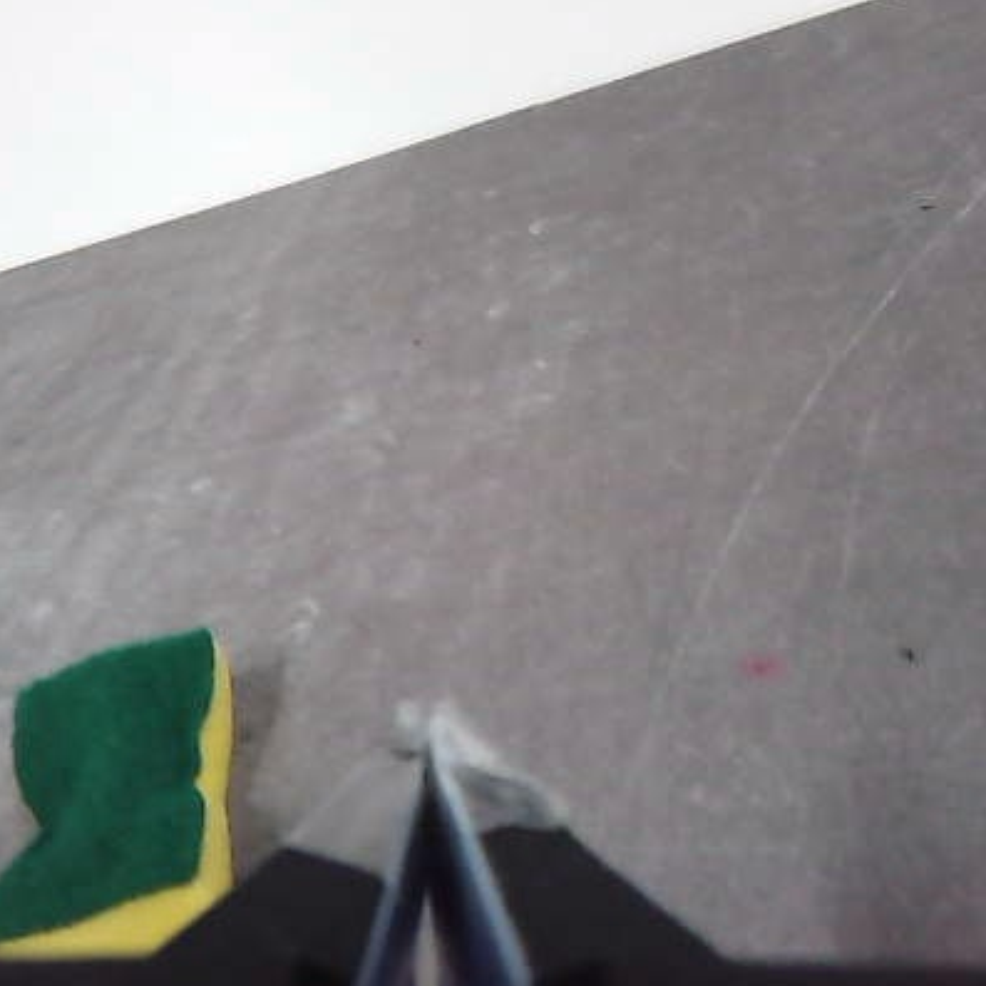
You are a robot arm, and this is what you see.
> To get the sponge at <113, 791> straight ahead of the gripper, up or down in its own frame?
down
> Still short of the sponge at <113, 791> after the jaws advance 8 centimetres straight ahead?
yep
